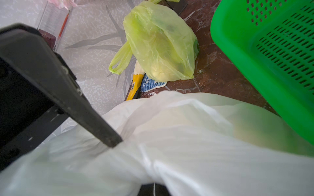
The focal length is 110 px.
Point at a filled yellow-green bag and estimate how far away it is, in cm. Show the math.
Location: (159, 44)
Edge pixels: (125, 35), (198, 49)
Span in pixels = sqrt((198 - 125)**2 + (49 - 35)**2) = 74 px
Real span ~ 19.5 cm
Distance = focal length * real span / span in pixels = 110 * 19.5 / 74 = 29.0 cm
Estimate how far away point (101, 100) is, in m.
0.61
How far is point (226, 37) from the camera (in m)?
0.18
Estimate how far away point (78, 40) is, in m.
0.48
